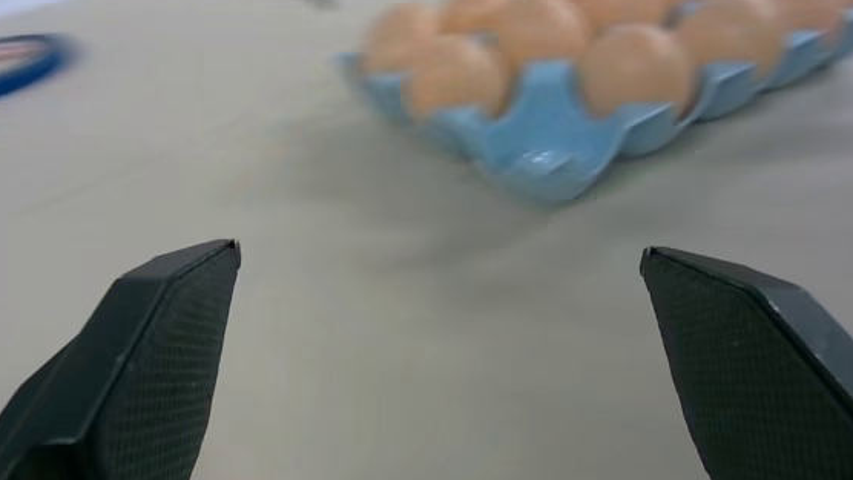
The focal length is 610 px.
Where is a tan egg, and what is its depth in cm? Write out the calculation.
Pixel: (456, 71)
Endpoints: (409, 78), (507, 74)
Size in pixels = sqrt((507 - 409)**2 + (78 - 74)**2) = 98 px
True size ~ 3.7 cm
Distance from the camera = focal length * true size / size in pixels = 610 * 3.7 / 98 = 23.0 cm
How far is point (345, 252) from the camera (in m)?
0.19
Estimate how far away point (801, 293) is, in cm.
7.2
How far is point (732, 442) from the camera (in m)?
0.08
